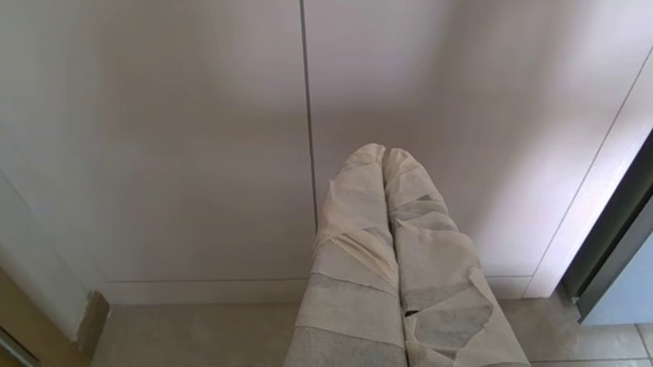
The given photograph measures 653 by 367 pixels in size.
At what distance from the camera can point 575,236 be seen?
1012 millimetres

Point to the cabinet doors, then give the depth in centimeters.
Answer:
(209, 101), 74.2 centimeters

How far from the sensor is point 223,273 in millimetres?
1098

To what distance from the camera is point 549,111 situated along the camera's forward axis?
0.77m

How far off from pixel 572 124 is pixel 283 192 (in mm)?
472

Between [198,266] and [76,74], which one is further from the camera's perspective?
[198,266]

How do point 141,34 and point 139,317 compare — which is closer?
point 141,34

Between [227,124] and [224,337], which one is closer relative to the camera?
[227,124]

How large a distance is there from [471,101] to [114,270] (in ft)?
2.54

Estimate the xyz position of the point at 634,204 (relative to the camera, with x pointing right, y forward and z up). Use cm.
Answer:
(54.0, 90.8, -3.7)

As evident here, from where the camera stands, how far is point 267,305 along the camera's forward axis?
119.9cm

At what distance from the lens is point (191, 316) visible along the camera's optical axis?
117.9 centimetres

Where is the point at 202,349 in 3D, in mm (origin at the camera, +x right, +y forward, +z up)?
(-266, 1129, -357)

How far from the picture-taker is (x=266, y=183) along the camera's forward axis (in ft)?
2.89

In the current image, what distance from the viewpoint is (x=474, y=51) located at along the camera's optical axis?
686 millimetres

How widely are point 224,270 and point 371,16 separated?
646mm

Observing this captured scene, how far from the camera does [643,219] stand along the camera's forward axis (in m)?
0.88

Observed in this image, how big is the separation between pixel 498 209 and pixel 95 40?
0.70m
